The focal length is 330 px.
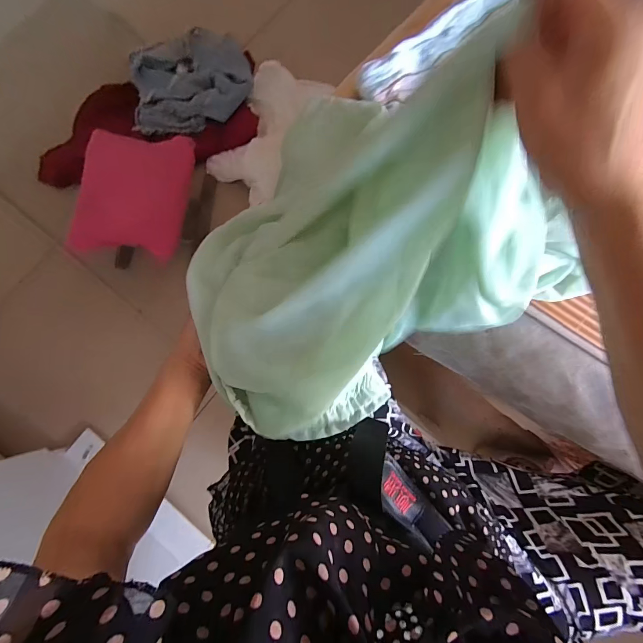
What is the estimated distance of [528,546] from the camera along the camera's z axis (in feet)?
1.23

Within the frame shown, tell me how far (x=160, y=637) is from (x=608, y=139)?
0.28m

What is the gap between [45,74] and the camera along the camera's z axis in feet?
3.00

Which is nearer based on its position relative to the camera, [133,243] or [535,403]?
[535,403]

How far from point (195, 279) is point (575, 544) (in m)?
0.51

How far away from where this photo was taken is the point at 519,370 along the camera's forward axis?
0.39m

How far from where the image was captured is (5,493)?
64.2 centimetres

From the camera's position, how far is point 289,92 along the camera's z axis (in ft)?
2.99

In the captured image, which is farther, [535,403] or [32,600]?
[535,403]

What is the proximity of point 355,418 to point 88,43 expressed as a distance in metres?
1.37

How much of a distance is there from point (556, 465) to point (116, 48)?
1685mm

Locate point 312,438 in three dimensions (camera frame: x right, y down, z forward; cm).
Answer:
(-1.0, 12.4, 35.3)

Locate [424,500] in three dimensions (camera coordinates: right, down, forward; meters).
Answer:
(0.094, 0.164, 0.304)

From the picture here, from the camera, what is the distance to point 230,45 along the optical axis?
912mm

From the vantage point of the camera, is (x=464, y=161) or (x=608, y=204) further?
(x=464, y=161)

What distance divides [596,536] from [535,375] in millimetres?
203

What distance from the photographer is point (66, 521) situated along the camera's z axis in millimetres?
265

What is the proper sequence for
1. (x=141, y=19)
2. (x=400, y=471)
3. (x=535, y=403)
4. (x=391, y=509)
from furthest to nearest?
(x=141, y=19) > (x=535, y=403) > (x=400, y=471) > (x=391, y=509)

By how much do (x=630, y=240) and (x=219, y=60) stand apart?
1.09 meters

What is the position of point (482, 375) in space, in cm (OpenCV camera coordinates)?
(21.9, 7.4, 45.4)

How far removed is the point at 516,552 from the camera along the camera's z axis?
1.133ft

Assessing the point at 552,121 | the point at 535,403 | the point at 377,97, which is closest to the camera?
the point at 552,121

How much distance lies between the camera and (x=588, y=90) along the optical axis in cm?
15.2
